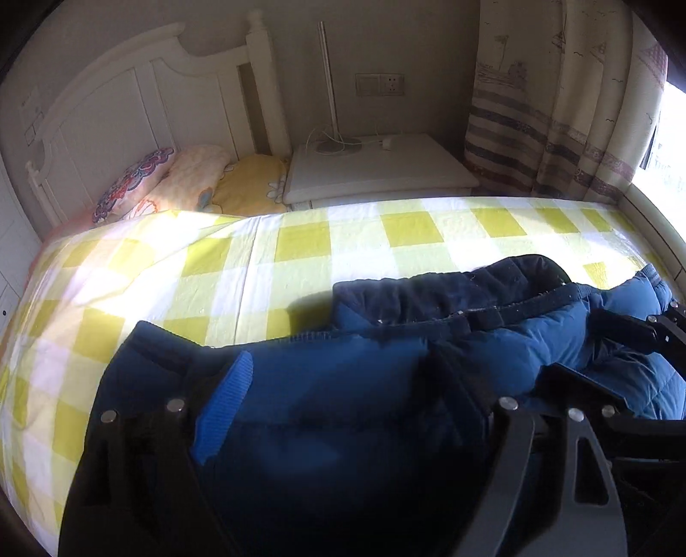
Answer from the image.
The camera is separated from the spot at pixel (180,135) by 29.1 inches.
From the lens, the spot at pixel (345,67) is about 26.7 inches away.
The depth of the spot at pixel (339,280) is 9.1 inches.
